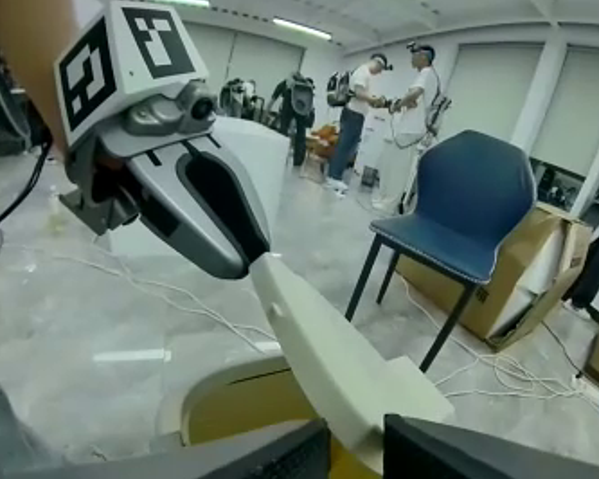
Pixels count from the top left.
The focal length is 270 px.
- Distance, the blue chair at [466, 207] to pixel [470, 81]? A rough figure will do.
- 374cm
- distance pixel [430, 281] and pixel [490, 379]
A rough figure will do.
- 59cm
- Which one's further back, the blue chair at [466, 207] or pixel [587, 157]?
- Pixel [587, 157]
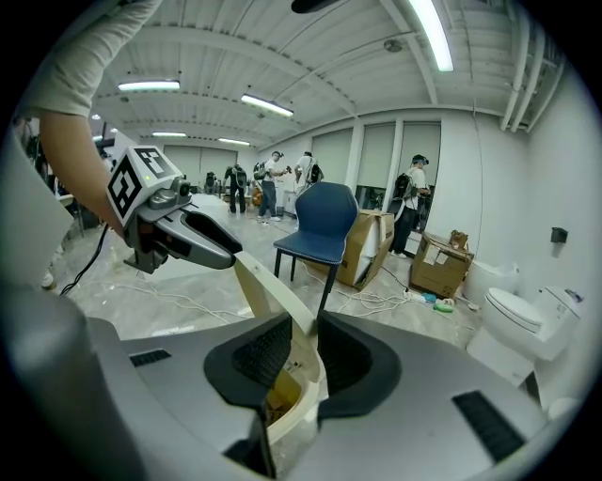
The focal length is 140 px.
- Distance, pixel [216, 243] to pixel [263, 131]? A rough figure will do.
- 610cm
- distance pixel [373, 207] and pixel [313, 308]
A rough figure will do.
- 284cm
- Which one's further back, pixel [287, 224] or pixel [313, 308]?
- Pixel [287, 224]
